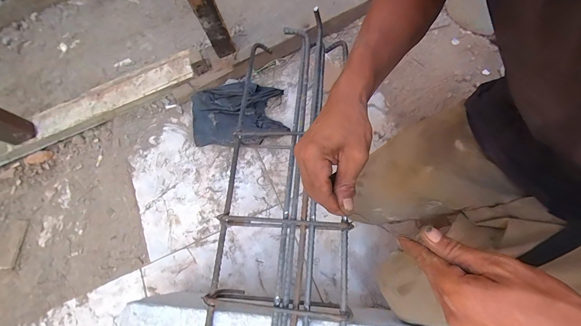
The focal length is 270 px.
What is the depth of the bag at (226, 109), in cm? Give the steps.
Endpoints: (193, 136), (289, 129)
Real span ≈ 27.6 cm
Span in the image = sqrt((289 - 193)^2 + (136 - 129)^2) = 96 px
Distance from the camera = focal length * real span / span in the image = 270 * 27.6 / 96 = 77.6 cm
